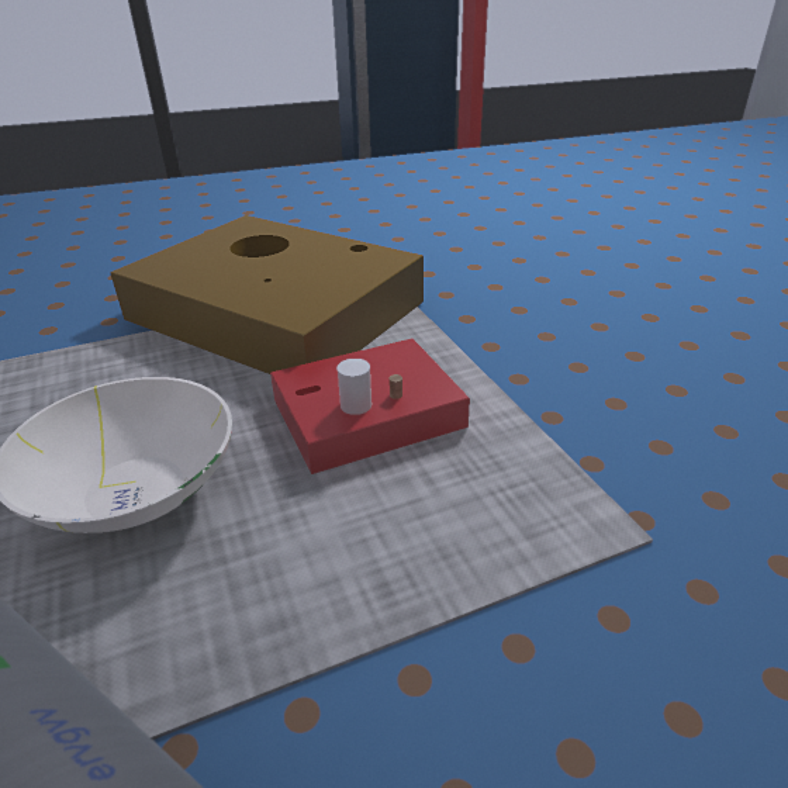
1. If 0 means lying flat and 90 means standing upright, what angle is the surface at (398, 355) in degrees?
Approximately 0 deg
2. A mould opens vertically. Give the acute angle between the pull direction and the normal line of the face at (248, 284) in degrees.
Approximately 0 deg
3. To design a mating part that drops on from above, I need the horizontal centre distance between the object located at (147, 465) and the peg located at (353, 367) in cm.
Approximately 9.9 cm
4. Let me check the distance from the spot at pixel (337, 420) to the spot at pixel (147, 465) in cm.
Approximately 8.6 cm
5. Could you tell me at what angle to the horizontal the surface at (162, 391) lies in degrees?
Approximately 63 deg
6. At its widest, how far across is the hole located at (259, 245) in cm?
Approximately 3.8 cm
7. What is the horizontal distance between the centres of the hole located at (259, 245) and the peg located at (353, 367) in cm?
Approximately 17.0 cm
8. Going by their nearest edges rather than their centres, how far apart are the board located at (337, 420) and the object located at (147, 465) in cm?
Approximately 2.8 cm
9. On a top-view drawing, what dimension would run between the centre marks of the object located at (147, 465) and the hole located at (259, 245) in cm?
Approximately 19.3 cm
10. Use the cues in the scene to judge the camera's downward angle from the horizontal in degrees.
Approximately 35 deg
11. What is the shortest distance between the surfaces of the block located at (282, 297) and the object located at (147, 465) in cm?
Approximately 5.3 cm
